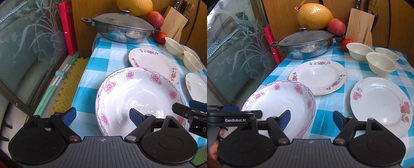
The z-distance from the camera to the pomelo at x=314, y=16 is 12.6 inches.
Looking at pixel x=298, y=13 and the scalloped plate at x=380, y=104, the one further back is pixel x=298, y=13.
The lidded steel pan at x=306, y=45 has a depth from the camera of 12.6 inches.
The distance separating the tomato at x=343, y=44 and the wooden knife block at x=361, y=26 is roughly 5.2 inches.
